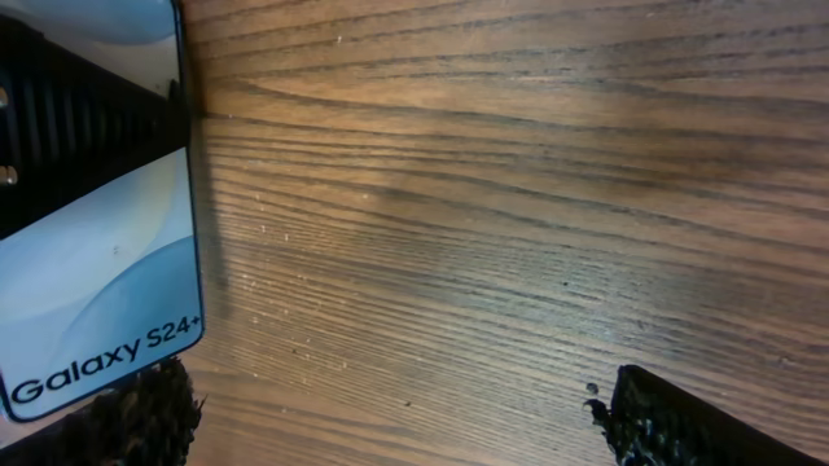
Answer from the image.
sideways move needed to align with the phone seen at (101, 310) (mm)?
left 124 millimeters
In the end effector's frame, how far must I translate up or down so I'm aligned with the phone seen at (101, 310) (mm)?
down 27 millimeters
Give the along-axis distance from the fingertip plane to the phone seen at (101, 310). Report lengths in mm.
about 66 millimeters
